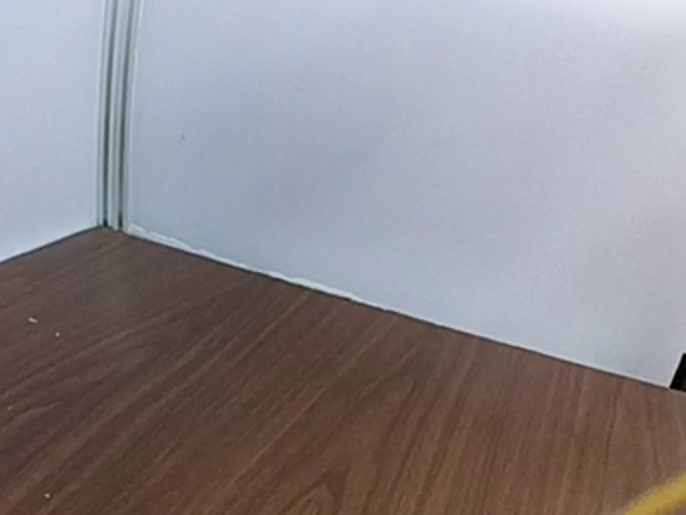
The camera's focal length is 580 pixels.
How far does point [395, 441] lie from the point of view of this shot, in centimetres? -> 37.2 cm.
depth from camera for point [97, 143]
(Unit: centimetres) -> 67.6 cm.
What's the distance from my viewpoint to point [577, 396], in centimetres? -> 44.9 cm.
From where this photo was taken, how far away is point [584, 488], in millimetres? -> 338 mm.
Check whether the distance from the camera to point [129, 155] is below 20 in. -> No.
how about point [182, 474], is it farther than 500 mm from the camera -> No.
